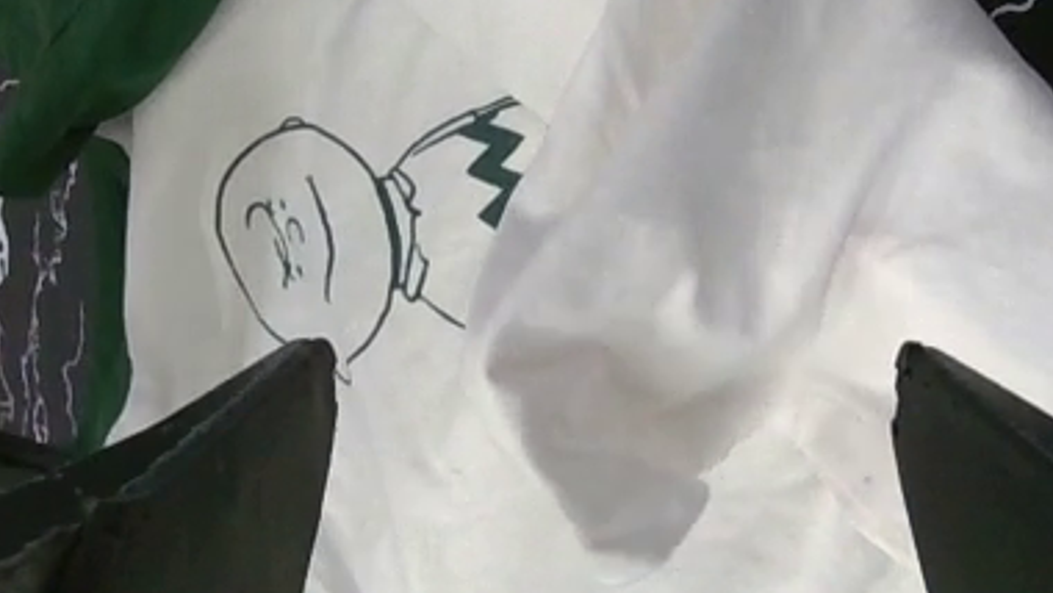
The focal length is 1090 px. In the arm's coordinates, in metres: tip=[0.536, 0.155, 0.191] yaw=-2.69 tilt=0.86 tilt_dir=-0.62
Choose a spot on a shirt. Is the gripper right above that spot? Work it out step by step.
Shirt: pixel (832, 242)
Going straight down, the gripper lands at: (871, 239)
Gap right in the picture ~ -0.008 m
Gap up in the picture ~ -0.001 m
Picture right, in the arm's axes = (cos(yaw), sin(yaw)) = (cos(-2.69), sin(-2.69)) = (-0.900, -0.436)
Picture up, in the arm's axes = (-sin(yaw), cos(yaw)) = (0.436, -0.900)
Move = gap right * picture right + gap up * picture up = -0.008 * (-0.900, -0.436) + (-0.001) * (0.436, -0.900) = (0.007, 0.004) m
Goal = tip + move = (0.536, 0.155) + (0.007, 0.004) = (0.543, 0.159) m
Length of the move = sqrt(0.007**2 + 0.004**2) = 0.008 m
Lined up (within 0.02 m)? 0.008 < 0.02, so yes
